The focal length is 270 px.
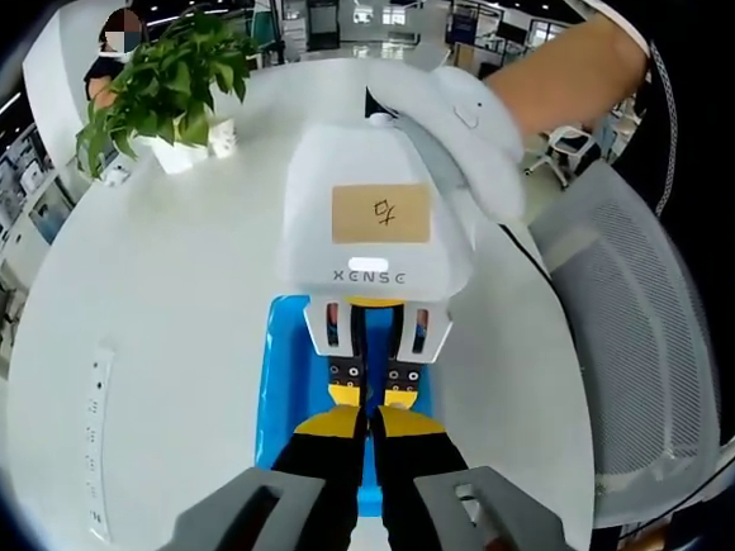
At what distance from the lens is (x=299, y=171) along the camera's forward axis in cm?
7.8

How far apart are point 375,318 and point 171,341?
0.753 ft

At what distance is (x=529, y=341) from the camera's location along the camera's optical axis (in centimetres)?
24.4

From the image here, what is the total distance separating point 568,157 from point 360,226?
8.187 feet

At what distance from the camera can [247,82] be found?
0.895 meters

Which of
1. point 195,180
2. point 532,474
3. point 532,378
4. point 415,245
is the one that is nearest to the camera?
point 415,245

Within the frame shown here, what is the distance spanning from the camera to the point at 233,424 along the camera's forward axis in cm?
19.3

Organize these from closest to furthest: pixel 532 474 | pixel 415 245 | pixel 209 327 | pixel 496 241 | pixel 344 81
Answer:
pixel 415 245 < pixel 532 474 < pixel 209 327 < pixel 496 241 < pixel 344 81

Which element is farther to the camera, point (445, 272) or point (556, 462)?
point (556, 462)

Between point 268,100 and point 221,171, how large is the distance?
43.4cm

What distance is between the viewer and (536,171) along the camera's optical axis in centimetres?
177.6

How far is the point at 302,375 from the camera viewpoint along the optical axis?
0.222 meters

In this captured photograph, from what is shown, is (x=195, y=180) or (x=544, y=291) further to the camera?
(x=195, y=180)

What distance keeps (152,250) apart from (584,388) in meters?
0.627

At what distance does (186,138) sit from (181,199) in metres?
0.110

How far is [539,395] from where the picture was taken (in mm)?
209

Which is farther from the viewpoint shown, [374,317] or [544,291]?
[544,291]

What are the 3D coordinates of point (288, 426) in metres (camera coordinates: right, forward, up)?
(-0.067, 0.192, -0.126)

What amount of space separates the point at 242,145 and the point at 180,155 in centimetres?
13.9

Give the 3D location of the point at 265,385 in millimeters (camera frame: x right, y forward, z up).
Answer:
(-73, 171, -78)

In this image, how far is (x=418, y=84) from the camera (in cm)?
5.8

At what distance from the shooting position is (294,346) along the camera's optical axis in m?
0.235

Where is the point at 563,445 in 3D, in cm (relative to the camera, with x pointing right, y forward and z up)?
(19.9, 17.5, -16.9)
